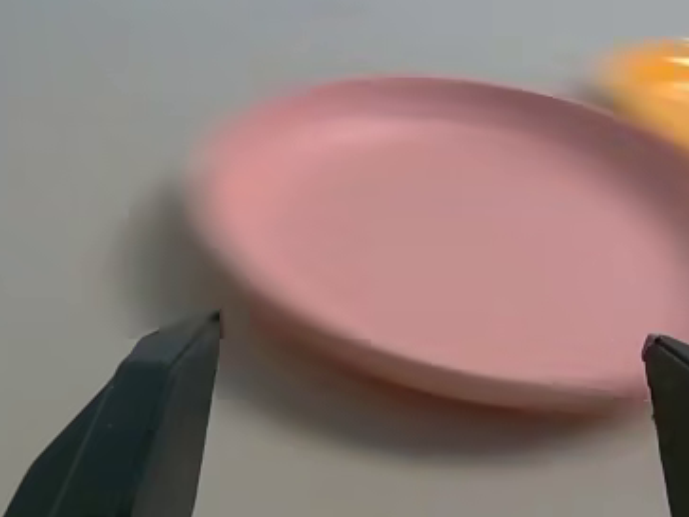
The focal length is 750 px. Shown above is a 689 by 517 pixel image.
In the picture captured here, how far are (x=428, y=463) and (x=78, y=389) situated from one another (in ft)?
0.312

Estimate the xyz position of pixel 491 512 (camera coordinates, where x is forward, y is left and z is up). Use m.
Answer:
(0.173, -0.035, -0.060)

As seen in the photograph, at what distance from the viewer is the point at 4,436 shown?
0.190 metres

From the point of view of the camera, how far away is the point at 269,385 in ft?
0.682

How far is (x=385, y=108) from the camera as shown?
315 mm

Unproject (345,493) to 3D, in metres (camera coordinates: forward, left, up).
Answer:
(0.179, 0.000, -0.057)

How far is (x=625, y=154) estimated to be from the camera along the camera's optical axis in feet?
0.964

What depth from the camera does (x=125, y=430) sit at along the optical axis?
9.0 cm

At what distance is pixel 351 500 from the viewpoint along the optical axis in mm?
177

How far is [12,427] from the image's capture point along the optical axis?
0.633 ft

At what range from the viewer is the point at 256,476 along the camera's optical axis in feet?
0.601

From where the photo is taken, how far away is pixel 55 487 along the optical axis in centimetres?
8.2

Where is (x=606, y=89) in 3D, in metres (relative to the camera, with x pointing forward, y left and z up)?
(0.366, -0.128, 0.082)
